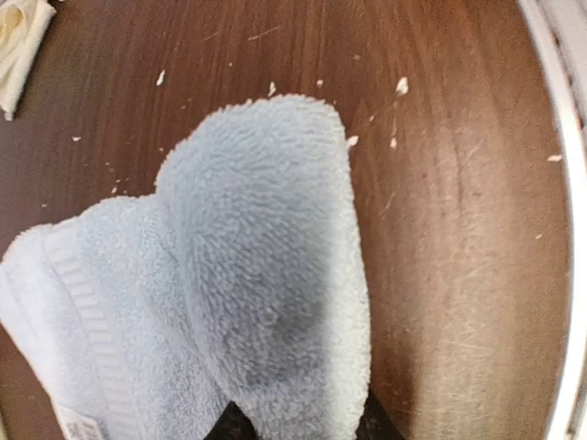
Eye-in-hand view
[request] Give me the side offset to the light blue towel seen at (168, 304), measured from the fingertips. (in metres) Digits only. Count left as positive.
[reply] 0.05
[request] Left or right of the claw is the white tag?
[reply] left
[request] How far does the TCP still need to travel forward to reach the level of the light blue towel? (in metres) Digits only.
[reply] 0.03
[request] camera image wise should i go up or down to be aiming at the light blue towel
[reply] up
